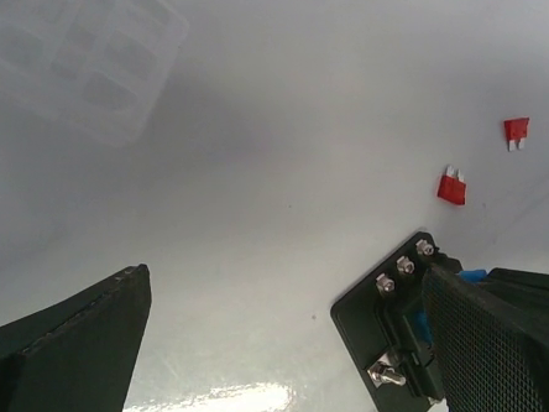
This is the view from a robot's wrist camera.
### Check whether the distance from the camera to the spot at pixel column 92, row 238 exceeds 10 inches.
no

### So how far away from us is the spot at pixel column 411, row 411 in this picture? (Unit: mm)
246 millimeters

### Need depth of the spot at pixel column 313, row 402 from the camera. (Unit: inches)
8.7 inches

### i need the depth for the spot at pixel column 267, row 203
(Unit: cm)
20.6 centimeters

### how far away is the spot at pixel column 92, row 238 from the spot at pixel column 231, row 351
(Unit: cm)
7.4 centimeters

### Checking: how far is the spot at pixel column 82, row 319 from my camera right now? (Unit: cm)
10.2 centimeters

